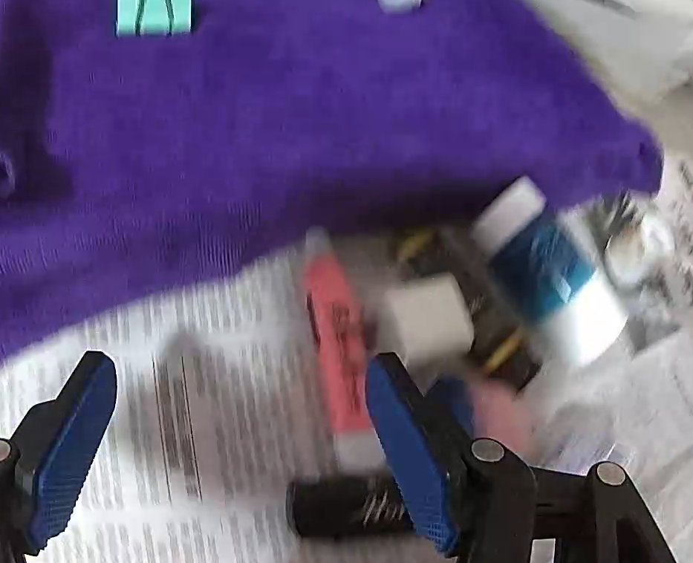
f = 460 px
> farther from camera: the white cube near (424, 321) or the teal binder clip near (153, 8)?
The teal binder clip
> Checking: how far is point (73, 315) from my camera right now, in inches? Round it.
5 inches
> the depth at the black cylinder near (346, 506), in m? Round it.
0.13 metres
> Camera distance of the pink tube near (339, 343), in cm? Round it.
16 centimetres
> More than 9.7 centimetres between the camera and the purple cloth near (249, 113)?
Yes
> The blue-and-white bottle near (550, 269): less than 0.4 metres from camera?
Yes
